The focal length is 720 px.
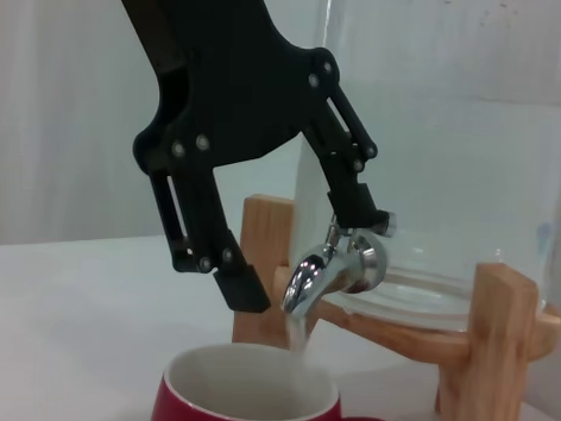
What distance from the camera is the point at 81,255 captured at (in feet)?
2.48

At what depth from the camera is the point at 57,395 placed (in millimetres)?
479

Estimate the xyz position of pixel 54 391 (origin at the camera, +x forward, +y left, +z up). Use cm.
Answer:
(48.2, 15.0, -12.0)

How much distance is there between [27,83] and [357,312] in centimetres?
98.8

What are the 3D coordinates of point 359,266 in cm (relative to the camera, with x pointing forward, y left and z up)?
(36.0, -3.9, -2.8)

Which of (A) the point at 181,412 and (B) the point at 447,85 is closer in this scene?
(A) the point at 181,412

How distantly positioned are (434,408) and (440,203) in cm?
22.0

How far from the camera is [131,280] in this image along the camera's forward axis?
2.308 ft

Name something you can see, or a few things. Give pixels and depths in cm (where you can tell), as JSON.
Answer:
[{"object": "cup", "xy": [250, 419]}, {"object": "clear water jug", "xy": [453, 110]}, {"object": "faucet", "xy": [336, 266], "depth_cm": 35.0}]

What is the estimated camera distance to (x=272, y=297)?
0.45 meters

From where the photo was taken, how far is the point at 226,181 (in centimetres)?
83.9

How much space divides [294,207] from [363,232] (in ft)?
0.23

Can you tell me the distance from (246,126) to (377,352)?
38.1cm

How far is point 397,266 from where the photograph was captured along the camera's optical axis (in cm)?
37.5

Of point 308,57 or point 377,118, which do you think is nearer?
point 308,57

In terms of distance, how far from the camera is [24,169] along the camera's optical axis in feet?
4.09

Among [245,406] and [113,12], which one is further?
[113,12]

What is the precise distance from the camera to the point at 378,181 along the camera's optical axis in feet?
1.21
